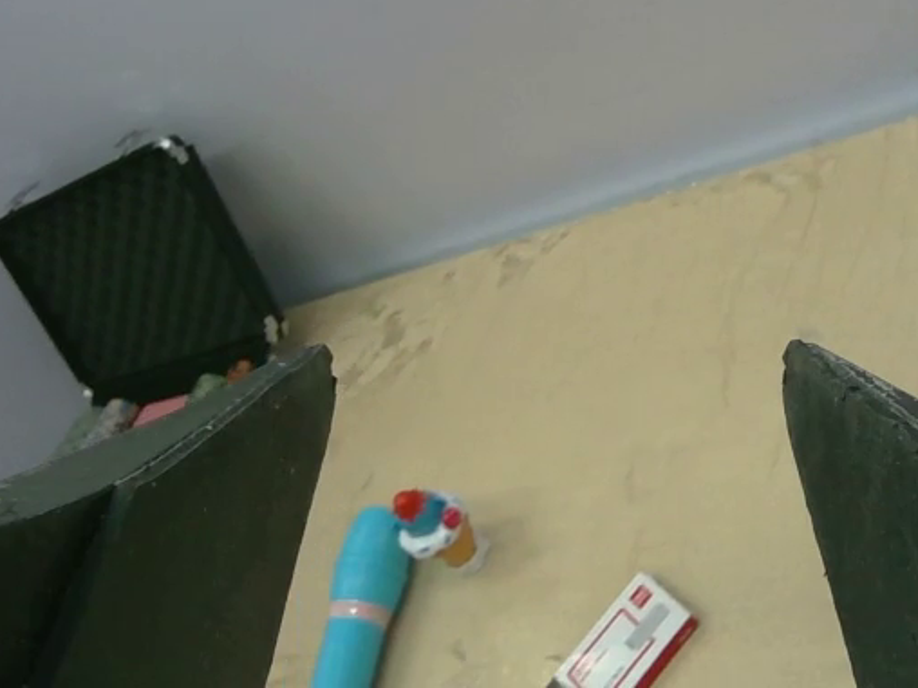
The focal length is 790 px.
Prompt: The gripper needs to line up with the small red-and-white box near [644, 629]; what side-to-side move does that take, in centimeters?
Response: Right by 4.3 cm

Prompt: How far do the fingertips need to slide left or right to match up with the small toy near [436, 533], in centimeters?
Response: Left by 6.8 cm

Prompt: Tell me how far into the scene the small toy near [436, 533] sits, measured from the camera. Report lengths in centimeters.
Response: 44.6 cm

